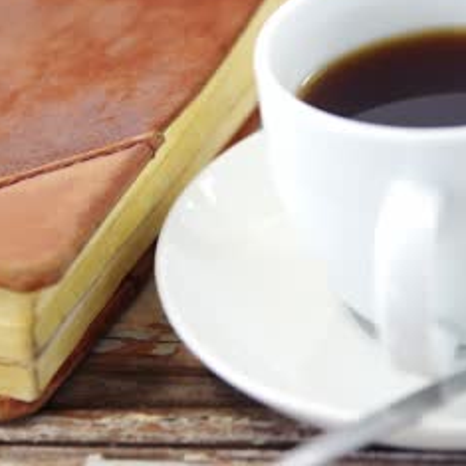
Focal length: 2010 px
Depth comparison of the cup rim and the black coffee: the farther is the black coffee.
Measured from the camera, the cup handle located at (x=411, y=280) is 0.409 metres away.
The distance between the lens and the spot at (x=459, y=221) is 0.420 metres.
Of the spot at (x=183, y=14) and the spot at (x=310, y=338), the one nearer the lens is the spot at (x=310, y=338).
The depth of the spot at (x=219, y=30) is 0.546 metres.
